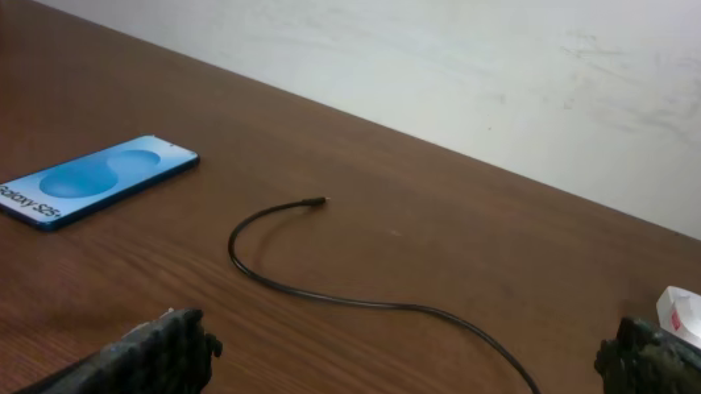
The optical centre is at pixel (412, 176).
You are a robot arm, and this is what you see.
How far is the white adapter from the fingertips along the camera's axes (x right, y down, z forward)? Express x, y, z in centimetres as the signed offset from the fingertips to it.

22.0, 7.5, 23.4

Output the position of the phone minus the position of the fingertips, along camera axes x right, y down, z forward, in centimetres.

-29.7, -1.9, 25.9

